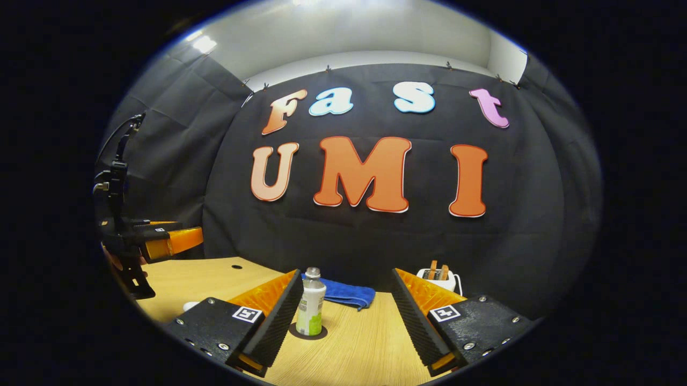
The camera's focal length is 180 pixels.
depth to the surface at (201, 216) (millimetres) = 758
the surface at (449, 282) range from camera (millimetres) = 338
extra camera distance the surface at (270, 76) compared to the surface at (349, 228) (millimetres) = 395
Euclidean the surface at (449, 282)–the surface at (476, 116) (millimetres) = 717
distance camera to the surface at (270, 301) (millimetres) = 84
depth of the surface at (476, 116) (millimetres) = 481
